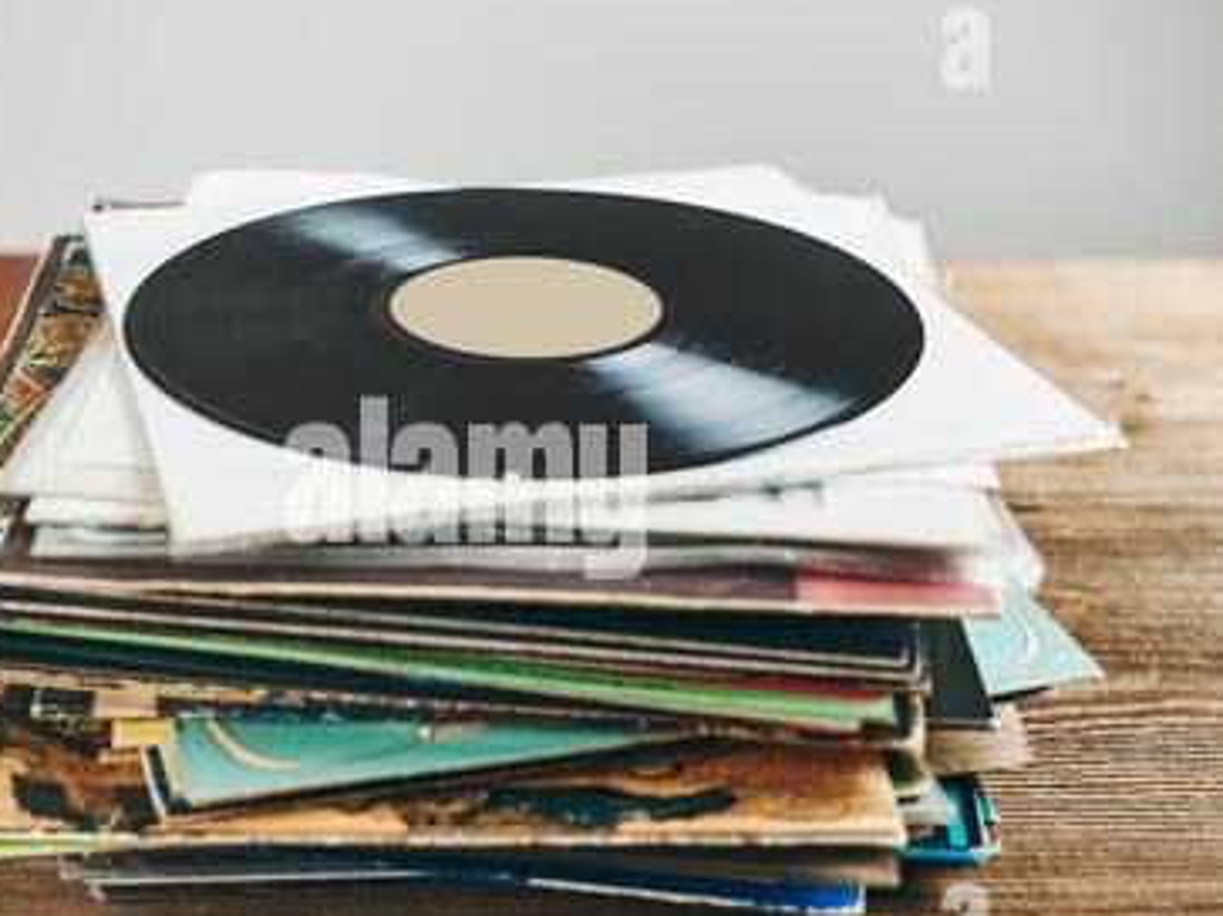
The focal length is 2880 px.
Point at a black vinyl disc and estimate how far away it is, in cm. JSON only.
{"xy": [665, 378], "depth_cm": 106.0}
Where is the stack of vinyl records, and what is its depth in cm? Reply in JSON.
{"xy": [496, 543], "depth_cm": 97.2}
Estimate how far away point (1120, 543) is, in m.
1.293
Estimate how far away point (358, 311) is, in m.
1.115
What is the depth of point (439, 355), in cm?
107.0
